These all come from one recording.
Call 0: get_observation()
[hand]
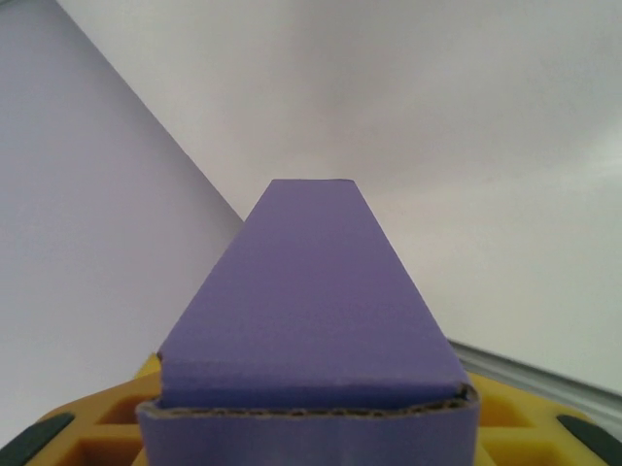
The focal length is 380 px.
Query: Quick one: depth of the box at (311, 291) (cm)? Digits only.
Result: 6.8
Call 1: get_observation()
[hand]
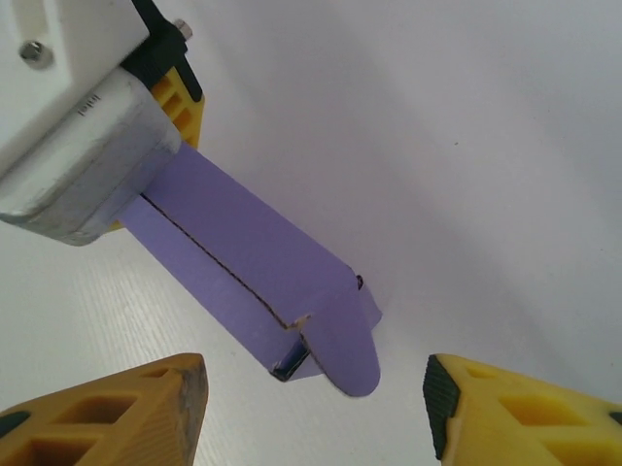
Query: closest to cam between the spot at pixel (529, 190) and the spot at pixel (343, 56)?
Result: spot at pixel (529, 190)
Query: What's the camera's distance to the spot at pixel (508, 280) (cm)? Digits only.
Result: 22.8
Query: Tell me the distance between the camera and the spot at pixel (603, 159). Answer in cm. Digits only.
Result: 24.3
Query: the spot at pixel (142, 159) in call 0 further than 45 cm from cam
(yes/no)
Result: yes
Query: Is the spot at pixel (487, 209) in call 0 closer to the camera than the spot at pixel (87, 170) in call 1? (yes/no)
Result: no
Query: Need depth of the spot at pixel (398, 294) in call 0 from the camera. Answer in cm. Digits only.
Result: 6.7
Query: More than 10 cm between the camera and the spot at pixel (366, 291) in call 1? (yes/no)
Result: yes
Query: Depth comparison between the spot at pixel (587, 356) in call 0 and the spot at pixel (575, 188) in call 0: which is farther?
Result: spot at pixel (587, 356) in call 0
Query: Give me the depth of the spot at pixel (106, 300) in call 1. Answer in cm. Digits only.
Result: 25.5
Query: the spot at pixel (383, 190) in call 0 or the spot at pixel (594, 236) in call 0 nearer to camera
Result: spot at pixel (594, 236) in call 0
